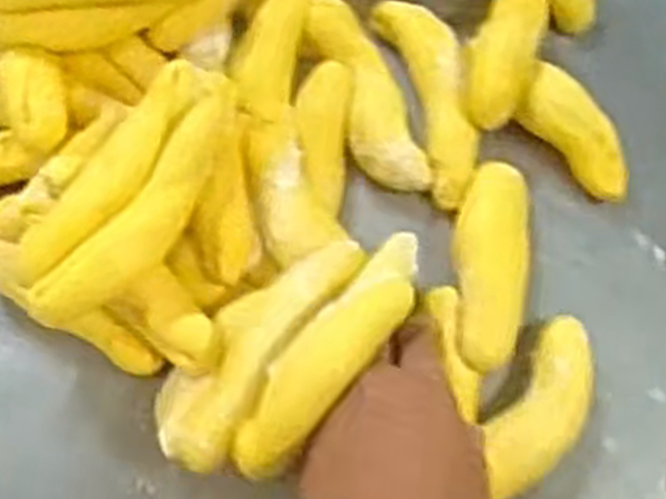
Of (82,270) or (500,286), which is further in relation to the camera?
(500,286)

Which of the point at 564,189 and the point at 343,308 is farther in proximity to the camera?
the point at 564,189

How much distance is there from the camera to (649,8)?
716 millimetres

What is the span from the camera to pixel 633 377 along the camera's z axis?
62.3 cm

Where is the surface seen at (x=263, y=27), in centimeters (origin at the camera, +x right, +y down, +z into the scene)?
(-4.1, -13.1, 65.5)

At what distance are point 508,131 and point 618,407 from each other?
0.168m

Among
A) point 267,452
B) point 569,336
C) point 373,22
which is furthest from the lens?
point 373,22

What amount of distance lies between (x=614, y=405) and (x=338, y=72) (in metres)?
0.239

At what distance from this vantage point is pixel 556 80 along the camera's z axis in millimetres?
663

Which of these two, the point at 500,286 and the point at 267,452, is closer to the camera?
the point at 267,452

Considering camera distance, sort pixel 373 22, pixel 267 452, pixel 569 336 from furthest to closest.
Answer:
1. pixel 373 22
2. pixel 569 336
3. pixel 267 452

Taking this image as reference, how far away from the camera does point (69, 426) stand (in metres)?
0.604

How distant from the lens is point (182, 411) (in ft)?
1.900

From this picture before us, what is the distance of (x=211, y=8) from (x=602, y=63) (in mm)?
244

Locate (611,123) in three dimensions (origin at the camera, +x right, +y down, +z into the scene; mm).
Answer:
(162, -74, 663)

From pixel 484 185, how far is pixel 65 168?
235 millimetres

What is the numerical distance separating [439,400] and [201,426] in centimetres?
12.1

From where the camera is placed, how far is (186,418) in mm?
573

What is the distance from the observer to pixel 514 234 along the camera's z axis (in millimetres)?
631

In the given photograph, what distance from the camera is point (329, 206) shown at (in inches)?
24.55

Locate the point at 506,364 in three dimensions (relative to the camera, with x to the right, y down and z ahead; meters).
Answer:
(0.092, 0.061, 0.611)

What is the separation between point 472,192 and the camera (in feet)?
2.109

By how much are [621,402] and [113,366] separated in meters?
0.273
